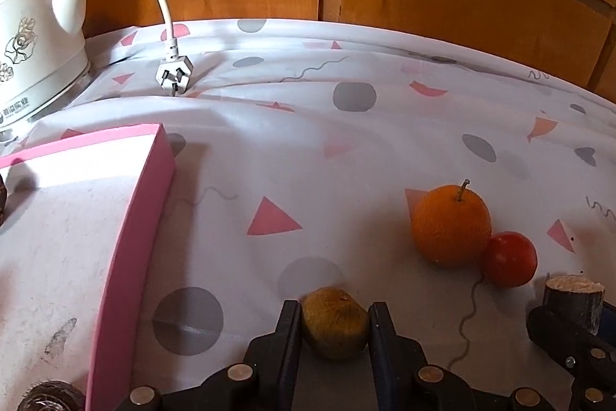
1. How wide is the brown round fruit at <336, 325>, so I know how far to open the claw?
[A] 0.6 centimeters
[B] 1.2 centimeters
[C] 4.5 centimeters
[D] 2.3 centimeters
[D] 2.3 centimeters
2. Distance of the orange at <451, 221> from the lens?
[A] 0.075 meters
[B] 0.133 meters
[B] 0.133 meters
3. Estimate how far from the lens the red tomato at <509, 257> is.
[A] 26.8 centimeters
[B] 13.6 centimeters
[B] 13.6 centimeters
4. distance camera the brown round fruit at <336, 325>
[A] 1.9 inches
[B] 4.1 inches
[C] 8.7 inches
[B] 4.1 inches
